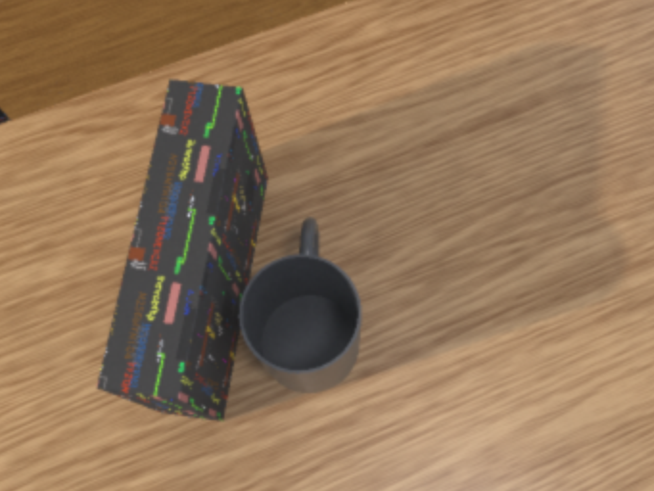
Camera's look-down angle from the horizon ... 71 deg
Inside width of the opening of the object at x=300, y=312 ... 2.9 inches
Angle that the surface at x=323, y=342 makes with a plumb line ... 90 deg
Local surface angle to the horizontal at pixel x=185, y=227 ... 0 deg
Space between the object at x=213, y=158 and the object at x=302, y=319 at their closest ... 0.6 inches
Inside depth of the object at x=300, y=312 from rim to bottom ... 3.8 inches
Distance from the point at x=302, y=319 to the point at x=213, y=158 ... 6.3 inches
